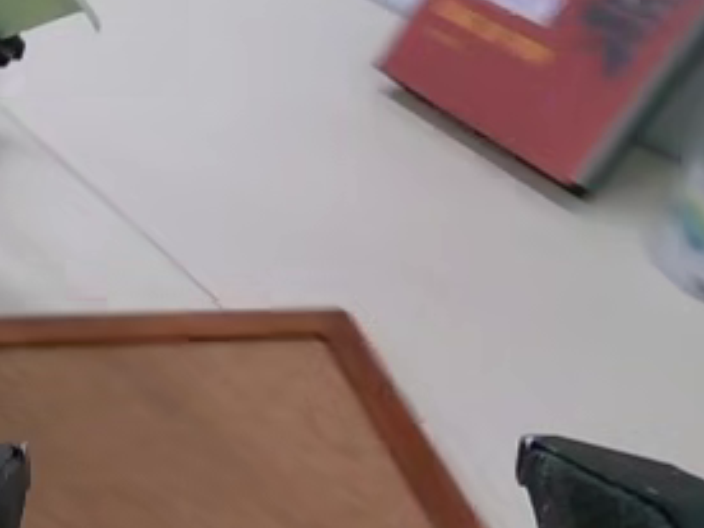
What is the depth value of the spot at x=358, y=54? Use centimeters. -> 73.7 centimeters
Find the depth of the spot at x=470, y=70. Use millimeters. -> 650 millimeters
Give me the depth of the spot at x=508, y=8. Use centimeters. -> 64.7 centimeters
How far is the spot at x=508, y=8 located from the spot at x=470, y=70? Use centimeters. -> 4.1 centimeters
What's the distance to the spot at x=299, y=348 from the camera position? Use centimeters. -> 40.1 centimeters
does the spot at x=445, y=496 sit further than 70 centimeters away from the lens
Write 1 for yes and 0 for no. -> 0
